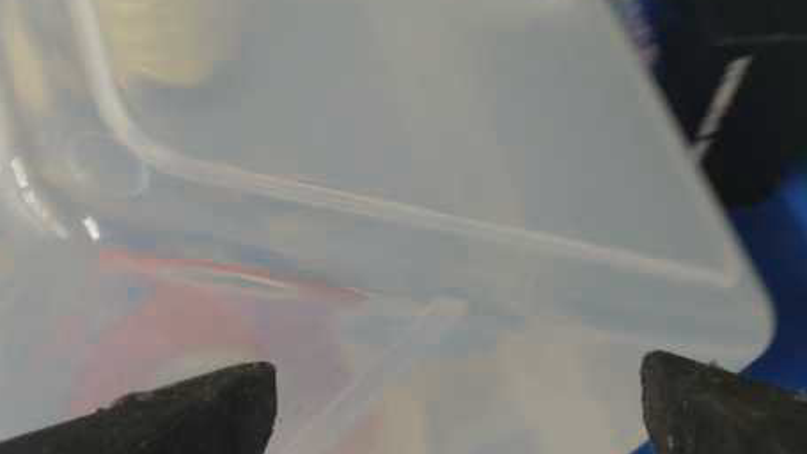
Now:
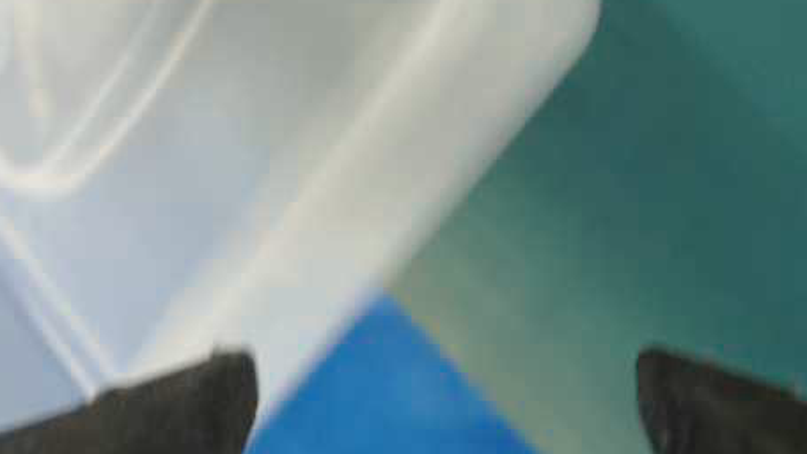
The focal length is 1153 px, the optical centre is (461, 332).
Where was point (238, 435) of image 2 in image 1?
on the gripper
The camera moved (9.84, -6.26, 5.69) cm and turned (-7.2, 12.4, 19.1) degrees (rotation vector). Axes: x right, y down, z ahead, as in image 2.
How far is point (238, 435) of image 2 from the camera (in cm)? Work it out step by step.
In image 1: it moves with the camera, so can't triangulate
Depth by eye ≈ 14.6 cm
